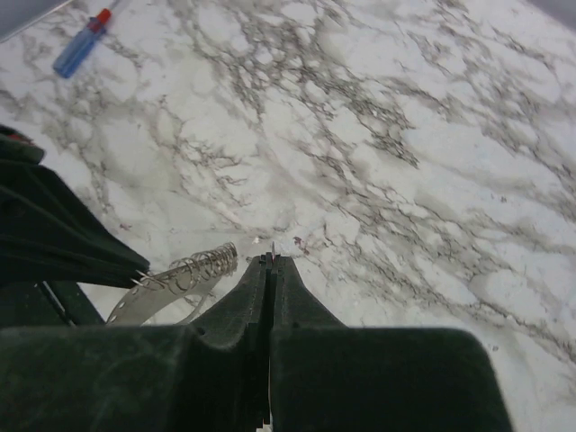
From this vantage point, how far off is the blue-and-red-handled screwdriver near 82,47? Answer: 49 cm
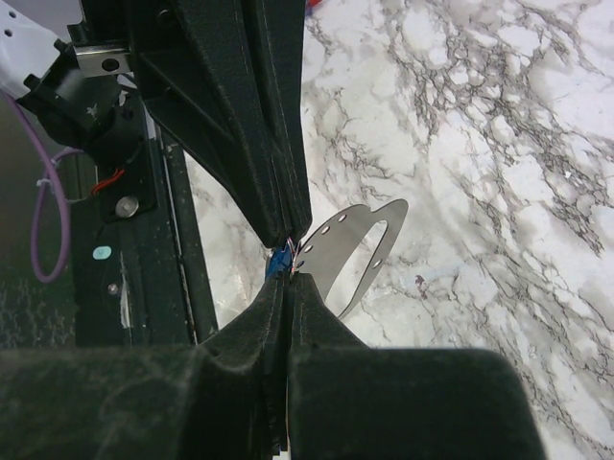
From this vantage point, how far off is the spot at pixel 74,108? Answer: 37 cm
